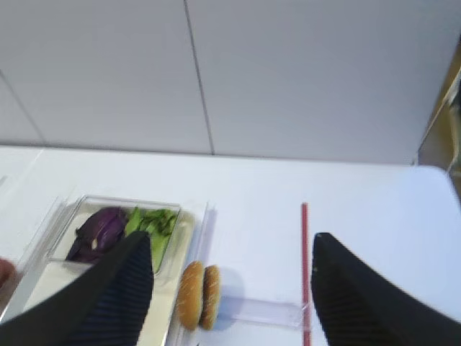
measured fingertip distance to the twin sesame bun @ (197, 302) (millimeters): 357
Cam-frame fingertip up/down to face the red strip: down
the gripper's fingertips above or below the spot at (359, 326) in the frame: above
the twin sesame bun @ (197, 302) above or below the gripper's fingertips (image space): below
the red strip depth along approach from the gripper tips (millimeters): 286
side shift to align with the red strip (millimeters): 108 right
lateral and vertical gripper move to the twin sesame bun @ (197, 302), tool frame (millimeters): 42 left; 253 down
